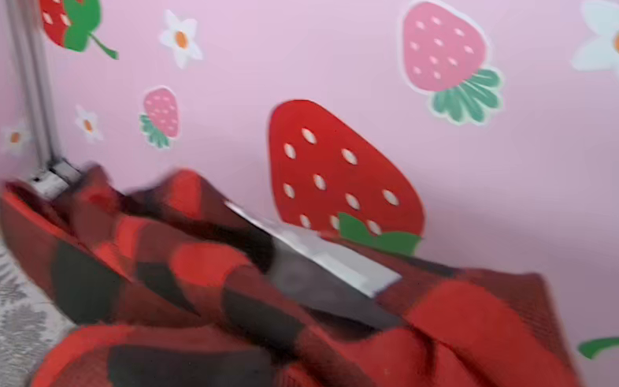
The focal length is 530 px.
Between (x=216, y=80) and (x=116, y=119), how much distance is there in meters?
0.21

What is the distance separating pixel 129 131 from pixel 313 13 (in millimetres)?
338

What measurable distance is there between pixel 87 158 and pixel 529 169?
0.60m

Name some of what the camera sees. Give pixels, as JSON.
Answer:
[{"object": "label", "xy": [318, 255]}]

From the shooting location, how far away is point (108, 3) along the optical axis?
58.3 centimetres

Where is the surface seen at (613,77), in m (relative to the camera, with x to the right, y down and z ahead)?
(0.187, -0.072, 0.384)

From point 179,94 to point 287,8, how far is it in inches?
7.44

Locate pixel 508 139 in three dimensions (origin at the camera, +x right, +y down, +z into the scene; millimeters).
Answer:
(142, -41, 438)

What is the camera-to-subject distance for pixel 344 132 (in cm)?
51.0

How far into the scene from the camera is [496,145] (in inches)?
17.56

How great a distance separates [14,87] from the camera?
70.6 cm

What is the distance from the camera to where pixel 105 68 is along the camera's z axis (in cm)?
64.7

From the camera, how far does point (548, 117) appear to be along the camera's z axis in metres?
0.42

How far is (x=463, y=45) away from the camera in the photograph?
41.7 cm

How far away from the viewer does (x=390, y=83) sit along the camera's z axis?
46.3cm
